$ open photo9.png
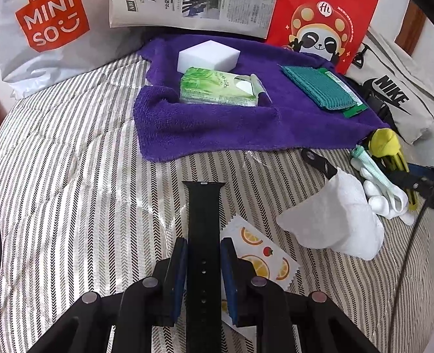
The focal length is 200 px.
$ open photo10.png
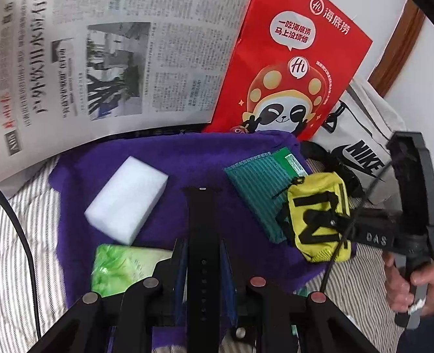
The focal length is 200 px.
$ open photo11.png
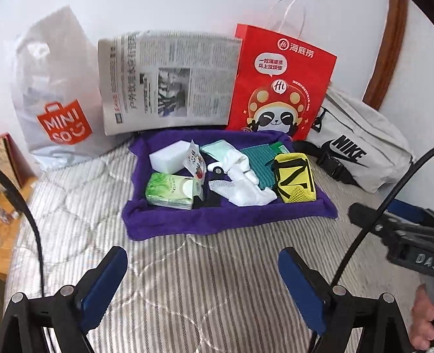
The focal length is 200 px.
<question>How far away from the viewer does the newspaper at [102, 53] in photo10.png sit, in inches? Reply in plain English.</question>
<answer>Close to 5 inches.</answer>
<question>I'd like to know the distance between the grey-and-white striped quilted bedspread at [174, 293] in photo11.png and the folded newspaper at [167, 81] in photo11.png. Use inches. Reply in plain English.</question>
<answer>I get 14 inches.</answer>
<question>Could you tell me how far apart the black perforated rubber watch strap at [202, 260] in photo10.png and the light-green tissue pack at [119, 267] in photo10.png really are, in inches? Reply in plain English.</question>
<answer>Somewhere around 3 inches.</answer>
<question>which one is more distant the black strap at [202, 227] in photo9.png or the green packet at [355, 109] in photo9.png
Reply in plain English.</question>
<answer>The green packet is the farther one.</answer>
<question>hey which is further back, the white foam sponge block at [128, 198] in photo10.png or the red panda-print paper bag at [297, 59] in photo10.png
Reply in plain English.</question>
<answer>The red panda-print paper bag is deeper.</answer>
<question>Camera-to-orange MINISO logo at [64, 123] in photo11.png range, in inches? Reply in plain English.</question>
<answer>Approximately 10 inches.</answer>
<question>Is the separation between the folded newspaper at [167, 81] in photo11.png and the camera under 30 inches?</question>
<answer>yes</answer>
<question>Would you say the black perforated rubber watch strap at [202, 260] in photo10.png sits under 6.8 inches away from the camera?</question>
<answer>yes</answer>
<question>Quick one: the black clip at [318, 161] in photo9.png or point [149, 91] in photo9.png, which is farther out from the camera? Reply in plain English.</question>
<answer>Looks like the black clip at [318, 161] in photo9.png.</answer>
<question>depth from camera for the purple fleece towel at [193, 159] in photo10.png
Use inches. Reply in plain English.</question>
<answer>10 inches.</answer>
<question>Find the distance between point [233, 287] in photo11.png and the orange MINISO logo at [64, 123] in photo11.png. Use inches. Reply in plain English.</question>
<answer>Around 15 inches.</answer>
